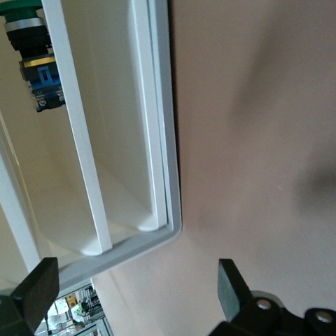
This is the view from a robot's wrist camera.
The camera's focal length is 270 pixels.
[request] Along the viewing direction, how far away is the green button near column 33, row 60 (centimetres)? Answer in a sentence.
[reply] The green button near column 33, row 60 appears at a camera distance of 19.6 cm.
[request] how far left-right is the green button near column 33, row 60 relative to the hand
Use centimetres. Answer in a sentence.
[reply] With respect to the gripper tips, the lateral displacement of the green button near column 33, row 60 is 7.8 cm left.
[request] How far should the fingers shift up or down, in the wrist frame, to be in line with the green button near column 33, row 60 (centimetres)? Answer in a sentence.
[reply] The tool-frame vertical offset from the gripper line to the green button near column 33, row 60 comes out to 13.9 cm up.
